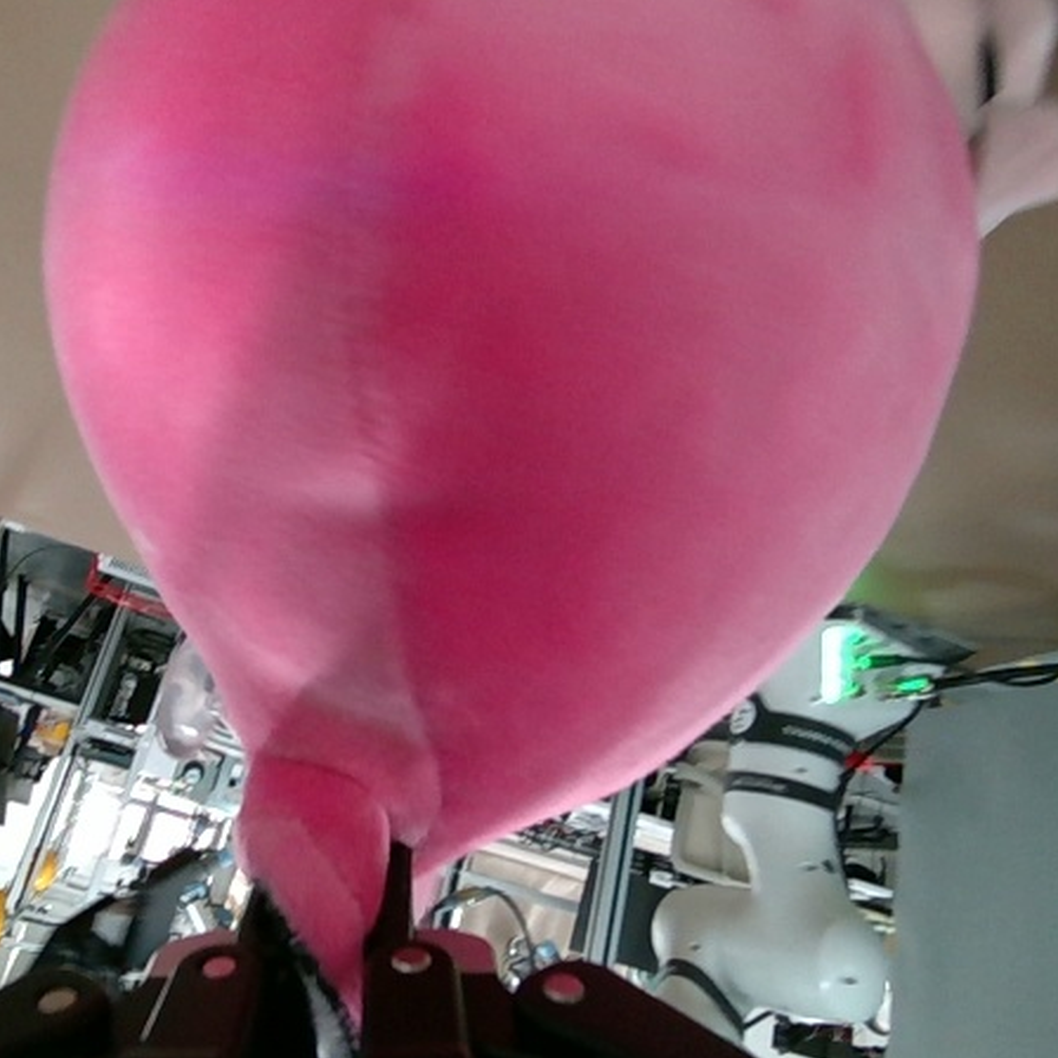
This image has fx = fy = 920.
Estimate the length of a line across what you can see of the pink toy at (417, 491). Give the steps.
Real size ~ 14.3 cm
Endpoints: (109, 491), (905, 491)
Apparent size = 905 - 109 = 796 px
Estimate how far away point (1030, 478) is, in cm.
67.2
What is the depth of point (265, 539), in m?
0.140
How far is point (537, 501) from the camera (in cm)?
14.0
